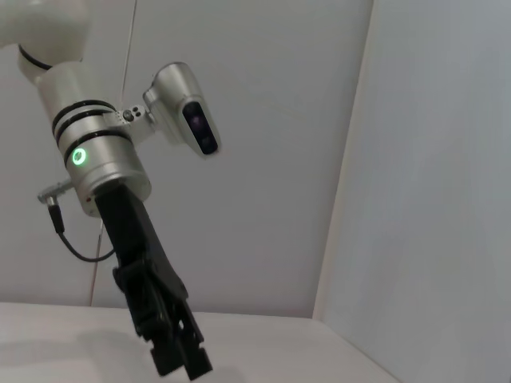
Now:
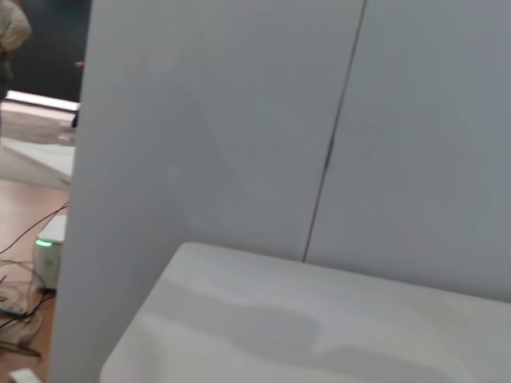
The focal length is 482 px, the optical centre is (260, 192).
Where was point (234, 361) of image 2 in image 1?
out of view
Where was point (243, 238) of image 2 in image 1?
[17, 289]
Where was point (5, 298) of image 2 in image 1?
out of view
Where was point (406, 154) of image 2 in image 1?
[186, 187]
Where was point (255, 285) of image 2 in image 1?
[24, 342]
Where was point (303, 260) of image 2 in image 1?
[90, 304]
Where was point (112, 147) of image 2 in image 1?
out of view
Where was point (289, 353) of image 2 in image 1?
out of view
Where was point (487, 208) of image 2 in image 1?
[264, 232]
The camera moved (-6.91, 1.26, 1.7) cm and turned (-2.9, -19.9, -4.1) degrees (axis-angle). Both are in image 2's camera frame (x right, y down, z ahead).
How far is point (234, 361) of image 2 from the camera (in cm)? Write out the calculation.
In image 1: out of view, so can't triangulate
Depth by eye ≈ 44.6 cm
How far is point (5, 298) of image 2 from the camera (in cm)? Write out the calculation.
In image 1: out of view, so can't triangulate
Depth by eye ≈ 161.8 cm
